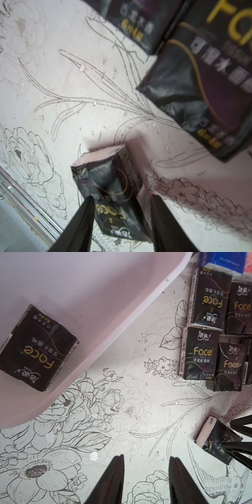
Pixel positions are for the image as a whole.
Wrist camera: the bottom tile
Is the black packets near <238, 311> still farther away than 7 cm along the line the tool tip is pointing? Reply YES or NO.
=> YES
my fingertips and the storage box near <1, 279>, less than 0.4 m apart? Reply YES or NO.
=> YES
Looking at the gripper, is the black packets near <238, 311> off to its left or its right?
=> right
